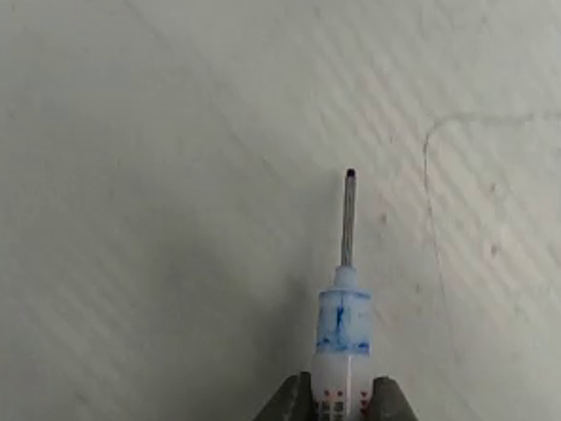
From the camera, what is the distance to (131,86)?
0.15m

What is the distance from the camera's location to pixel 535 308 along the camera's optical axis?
0.500 ft

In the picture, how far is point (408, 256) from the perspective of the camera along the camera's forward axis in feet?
0.50

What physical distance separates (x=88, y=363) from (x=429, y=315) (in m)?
0.07

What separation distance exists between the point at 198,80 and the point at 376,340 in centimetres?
6.2

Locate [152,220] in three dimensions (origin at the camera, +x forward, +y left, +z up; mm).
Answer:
(151, 25, -2)

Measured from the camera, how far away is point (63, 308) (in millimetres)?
151

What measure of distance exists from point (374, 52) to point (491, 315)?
2.32 inches

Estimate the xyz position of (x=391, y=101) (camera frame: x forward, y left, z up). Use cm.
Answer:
(15.0, -2.2, 2.1)

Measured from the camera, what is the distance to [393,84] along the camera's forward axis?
0.15 metres

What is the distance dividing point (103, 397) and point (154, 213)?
0.127 ft

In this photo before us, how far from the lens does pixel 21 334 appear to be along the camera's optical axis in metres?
0.15

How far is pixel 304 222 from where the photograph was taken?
15.1cm

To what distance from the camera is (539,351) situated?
15.3 centimetres

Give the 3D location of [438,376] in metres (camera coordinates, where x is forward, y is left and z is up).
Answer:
(0.153, -0.034, -0.035)

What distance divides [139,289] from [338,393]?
0.155ft

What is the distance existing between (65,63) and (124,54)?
1.1 cm

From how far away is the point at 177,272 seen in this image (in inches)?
5.95
